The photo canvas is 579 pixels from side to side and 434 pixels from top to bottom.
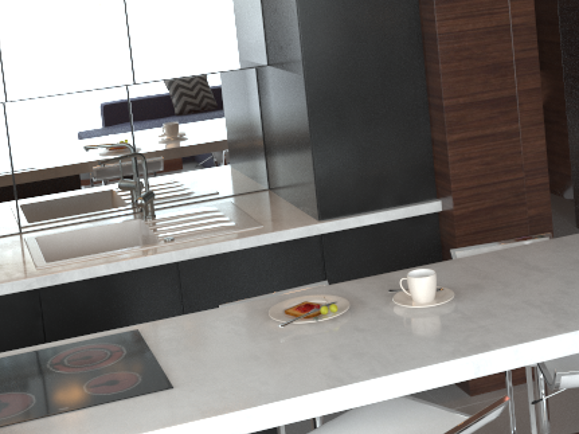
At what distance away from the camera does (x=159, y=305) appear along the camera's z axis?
4.44 m

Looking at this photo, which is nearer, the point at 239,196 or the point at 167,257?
the point at 167,257

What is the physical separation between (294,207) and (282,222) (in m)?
0.22

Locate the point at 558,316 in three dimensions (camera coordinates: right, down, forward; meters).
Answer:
(0.73, 0.27, 3.29)

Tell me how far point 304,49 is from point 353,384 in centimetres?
175

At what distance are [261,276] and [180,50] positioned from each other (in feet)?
3.18

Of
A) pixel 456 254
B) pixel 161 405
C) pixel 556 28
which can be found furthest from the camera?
pixel 556 28

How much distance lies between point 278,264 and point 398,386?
1.56m

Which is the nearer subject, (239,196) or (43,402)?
(43,402)

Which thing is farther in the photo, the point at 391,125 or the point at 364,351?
the point at 391,125

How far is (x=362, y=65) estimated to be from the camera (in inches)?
177

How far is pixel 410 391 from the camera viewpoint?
3.05 m

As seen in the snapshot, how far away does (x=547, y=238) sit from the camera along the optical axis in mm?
4134

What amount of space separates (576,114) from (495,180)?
2.19 metres

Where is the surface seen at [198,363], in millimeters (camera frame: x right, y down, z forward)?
(-241, 382, 3260)

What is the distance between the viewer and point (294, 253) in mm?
4560

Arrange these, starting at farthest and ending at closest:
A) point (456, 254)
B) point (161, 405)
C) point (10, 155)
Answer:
1. point (10, 155)
2. point (456, 254)
3. point (161, 405)

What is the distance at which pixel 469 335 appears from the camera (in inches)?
127

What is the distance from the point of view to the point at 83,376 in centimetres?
325

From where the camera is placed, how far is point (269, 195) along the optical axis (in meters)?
5.08

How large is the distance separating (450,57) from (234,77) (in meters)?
1.04

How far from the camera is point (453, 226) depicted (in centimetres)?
460

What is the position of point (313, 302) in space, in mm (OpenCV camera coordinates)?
(73, 250, 3593)
